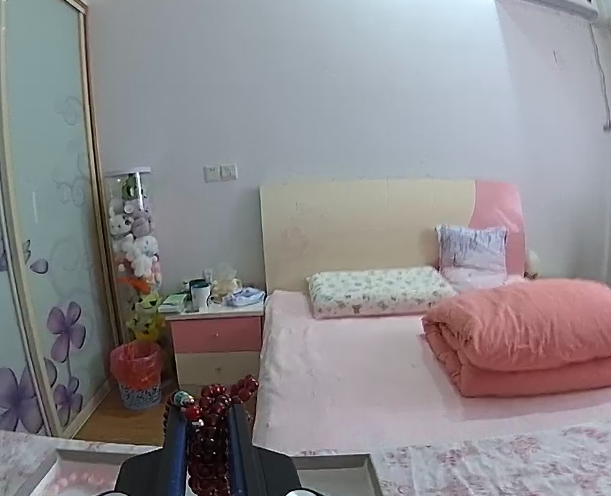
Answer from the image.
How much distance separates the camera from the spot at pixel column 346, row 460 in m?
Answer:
0.4 metres
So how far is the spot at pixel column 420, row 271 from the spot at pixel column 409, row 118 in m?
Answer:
0.8 metres
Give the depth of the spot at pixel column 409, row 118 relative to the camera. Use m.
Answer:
2.3 metres
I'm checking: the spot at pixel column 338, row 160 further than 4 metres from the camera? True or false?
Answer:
False
